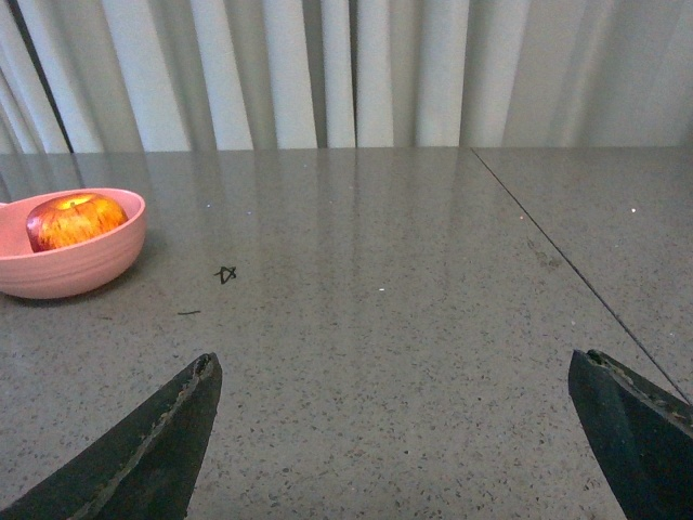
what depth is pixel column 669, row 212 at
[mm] 480
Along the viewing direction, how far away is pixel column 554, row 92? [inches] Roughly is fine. 28
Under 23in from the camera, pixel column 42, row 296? Yes
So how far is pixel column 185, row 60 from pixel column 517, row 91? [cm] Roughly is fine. 53
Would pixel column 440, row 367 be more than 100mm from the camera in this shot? Yes
